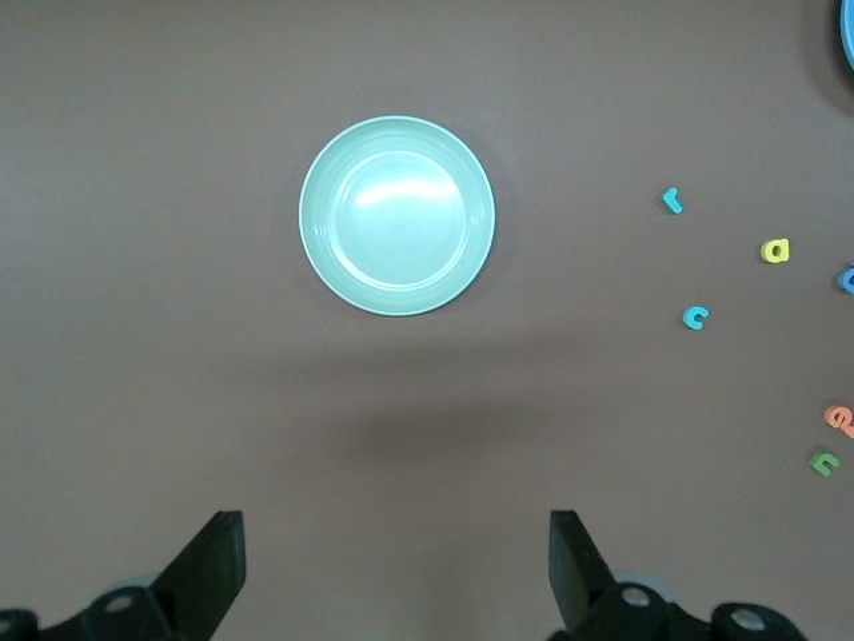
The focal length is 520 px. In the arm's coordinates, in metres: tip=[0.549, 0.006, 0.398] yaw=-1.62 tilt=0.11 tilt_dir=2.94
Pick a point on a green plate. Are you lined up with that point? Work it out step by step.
Green plate: pixel (396, 215)
Going straight down, the gripper lands at: (427, 312)
Error right in the image ~ -0.029 m
Error up in the image ~ 0.104 m
Image right, in the arm's axes = (cos(yaw), sin(yaw)) = (cos(-1.62), sin(-1.62)) = (-0.049, -0.999)
Image up, in the arm's axes = (-sin(yaw), cos(yaw)) = (0.999, -0.049)
Move = error right * image right + error up * image up = -0.029 * (-0.049, -0.999) + 0.104 * (0.999, -0.049) = (0.105, 0.024) m
Goal = tip + move = (0.549, 0.006) + (0.105, 0.024) = (0.654, 0.030) m
Length of the move = sqrt(0.105**2 + 0.024**2) = 0.108 m
Lined up (within 0.02 m)? 0.108 >= 0.02, so no
